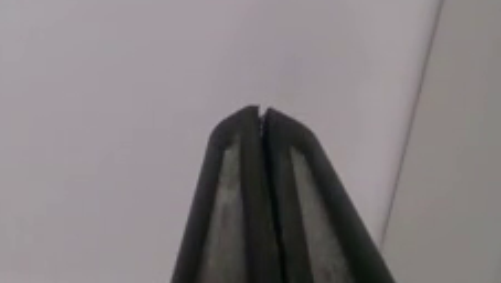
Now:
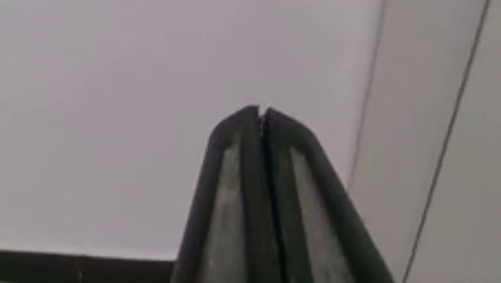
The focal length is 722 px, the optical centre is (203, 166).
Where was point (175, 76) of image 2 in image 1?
[189, 131]
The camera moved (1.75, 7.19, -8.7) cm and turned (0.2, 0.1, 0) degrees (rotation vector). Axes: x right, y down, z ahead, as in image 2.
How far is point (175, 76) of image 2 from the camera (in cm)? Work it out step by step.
Match in image 1: (189, 131)
Lens distortion: small
Corrected for the turn = (189, 131) rotated by (-0.2, -0.1, 0) degrees = (188, 134)
Disparity in y = 134 - 76 = 58 px
Pixels from centre = 134 - 166 = -32 px
Depth = (focal length * move down - pixels from centre * move ahead) / disparity = (722 * 7.19 - (-32) * (-8.7)) / 58 = (5191.18 - 278.4) / 58 = 4912.78 / 58 = 84.7 cm
